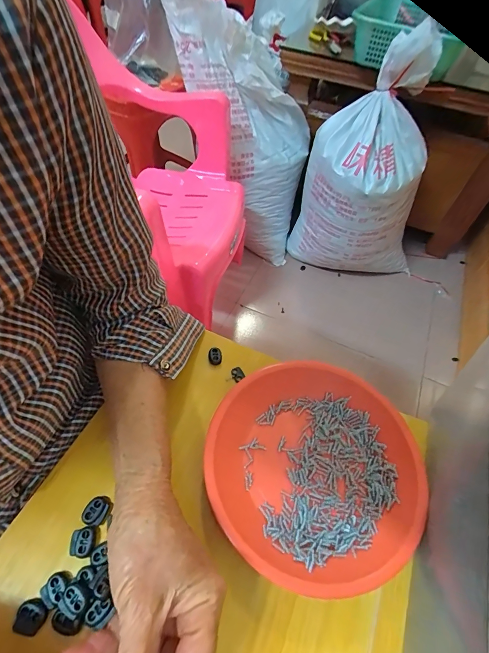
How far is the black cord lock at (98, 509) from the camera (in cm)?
28.8
